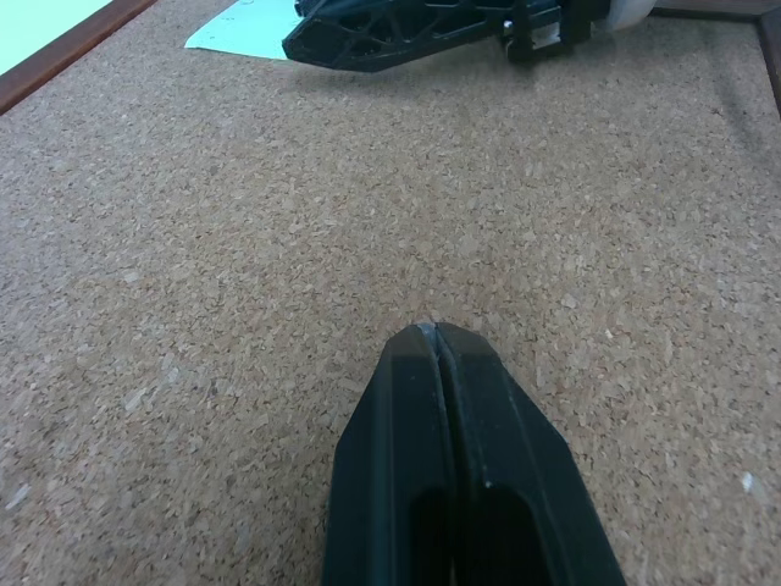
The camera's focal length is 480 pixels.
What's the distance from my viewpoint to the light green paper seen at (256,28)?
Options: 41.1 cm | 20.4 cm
20.4 cm
